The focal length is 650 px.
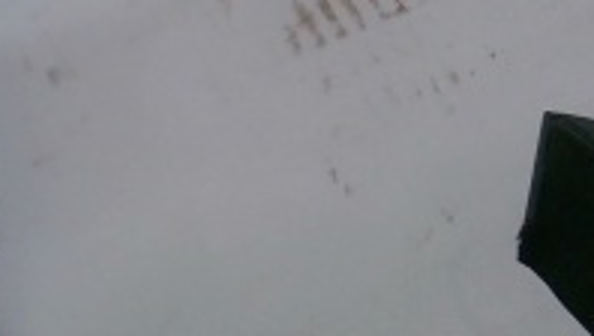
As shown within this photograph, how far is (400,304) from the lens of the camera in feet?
1.116

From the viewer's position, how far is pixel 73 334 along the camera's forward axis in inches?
12.23

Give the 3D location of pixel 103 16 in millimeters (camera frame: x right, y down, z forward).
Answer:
(-93, -73, 299)

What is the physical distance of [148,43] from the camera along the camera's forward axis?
0.999 feet

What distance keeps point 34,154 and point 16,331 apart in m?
0.086

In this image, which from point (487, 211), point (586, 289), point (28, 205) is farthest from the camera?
point (487, 211)

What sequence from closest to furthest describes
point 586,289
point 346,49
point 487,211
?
point 586,289, point 346,49, point 487,211

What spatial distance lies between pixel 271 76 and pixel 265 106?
0.015 meters

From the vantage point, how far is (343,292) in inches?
13.16

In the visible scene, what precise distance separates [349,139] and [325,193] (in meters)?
0.029

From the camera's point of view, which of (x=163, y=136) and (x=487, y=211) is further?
(x=487, y=211)

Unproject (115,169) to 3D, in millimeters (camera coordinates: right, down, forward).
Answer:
(-88, 1, 307)

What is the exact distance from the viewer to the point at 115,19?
0.985ft

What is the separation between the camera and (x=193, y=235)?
317mm

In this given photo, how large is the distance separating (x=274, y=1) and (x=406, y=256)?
0.141 m

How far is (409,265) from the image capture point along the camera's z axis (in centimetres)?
33.9

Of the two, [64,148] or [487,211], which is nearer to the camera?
[64,148]

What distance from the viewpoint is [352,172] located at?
329mm

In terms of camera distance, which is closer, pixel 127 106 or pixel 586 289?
pixel 586 289

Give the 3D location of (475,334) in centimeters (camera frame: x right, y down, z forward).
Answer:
(8.5, 8.0, 34.9)

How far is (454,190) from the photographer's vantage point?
34.0 centimetres

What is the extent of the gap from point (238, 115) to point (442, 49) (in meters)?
0.106

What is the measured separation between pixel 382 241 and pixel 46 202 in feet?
0.540
